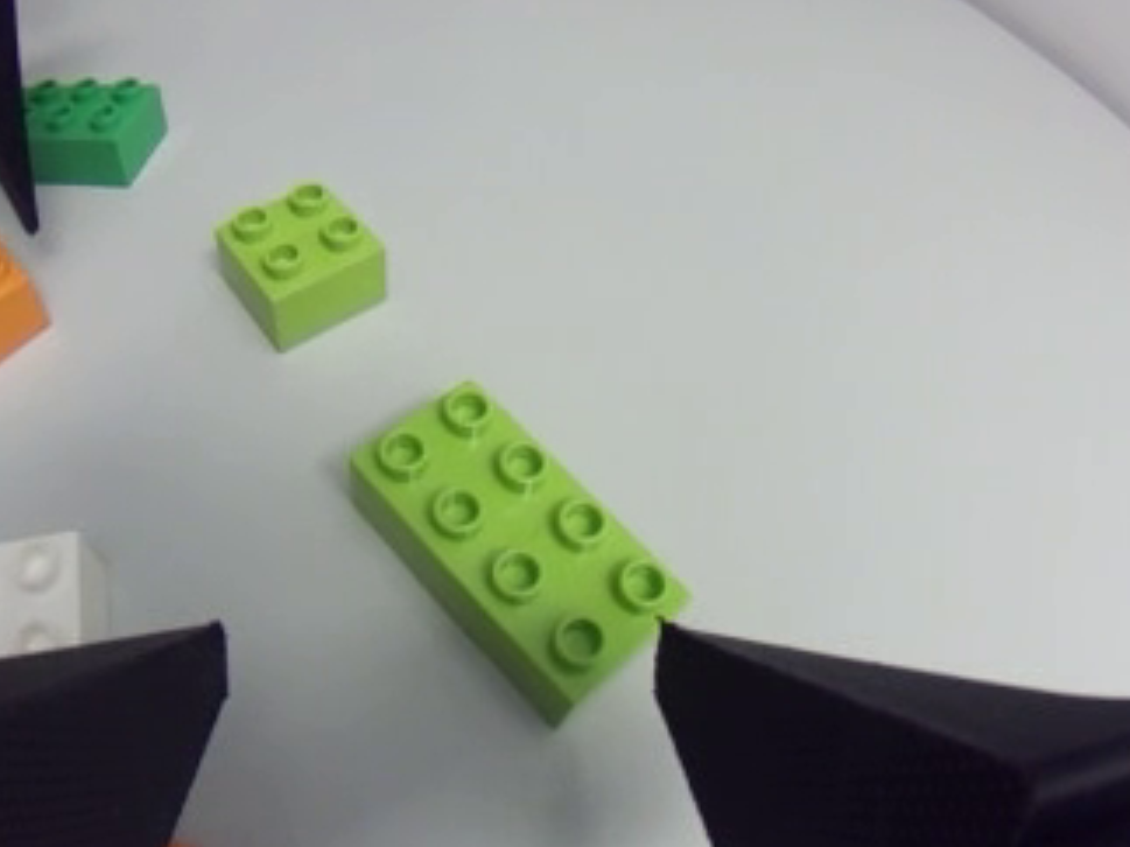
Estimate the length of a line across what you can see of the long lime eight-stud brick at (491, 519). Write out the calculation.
True size ≈ 6.3 cm
Opposite edges: (399, 418), (625, 666)
Size in pixels = √((625 − 399)² + (666 − 418)²) = 336 px
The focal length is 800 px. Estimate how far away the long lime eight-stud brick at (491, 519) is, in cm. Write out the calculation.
Depth = focal length × true size / size in pixels = 800 × 6.3 / 336 = 15.0 cm
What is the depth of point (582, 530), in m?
0.15
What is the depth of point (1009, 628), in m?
0.16
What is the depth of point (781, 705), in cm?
8.1
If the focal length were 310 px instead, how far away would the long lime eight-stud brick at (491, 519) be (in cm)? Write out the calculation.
Depth = focal length × true size / size in pixels = 310 × 6.3 / 336 = 5.8 cm
